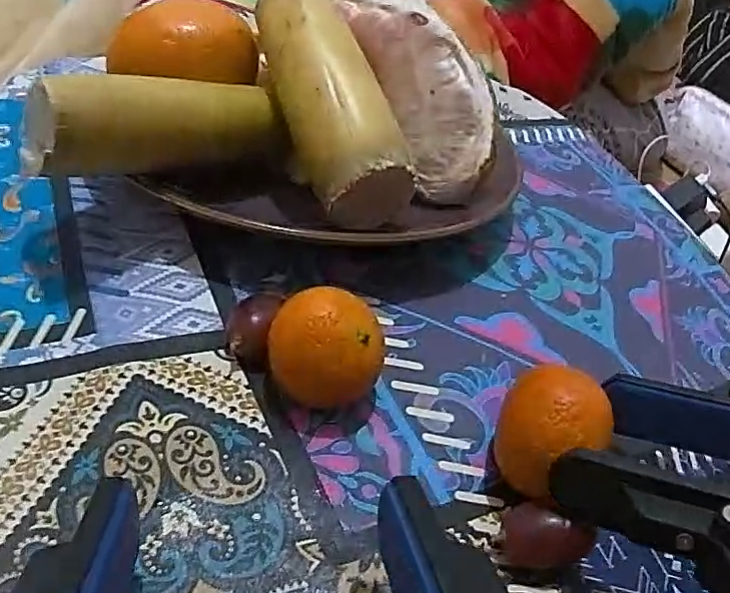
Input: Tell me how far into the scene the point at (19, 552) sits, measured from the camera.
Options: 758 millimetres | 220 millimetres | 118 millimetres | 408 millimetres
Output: 118 millimetres
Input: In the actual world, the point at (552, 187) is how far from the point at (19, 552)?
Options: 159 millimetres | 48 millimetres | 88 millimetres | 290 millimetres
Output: 290 millimetres
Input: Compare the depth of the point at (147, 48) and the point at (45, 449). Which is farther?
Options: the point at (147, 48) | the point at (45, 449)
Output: the point at (147, 48)
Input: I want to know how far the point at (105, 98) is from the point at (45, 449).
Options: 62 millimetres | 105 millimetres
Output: 105 millimetres
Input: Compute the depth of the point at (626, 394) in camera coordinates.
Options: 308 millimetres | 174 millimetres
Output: 174 millimetres
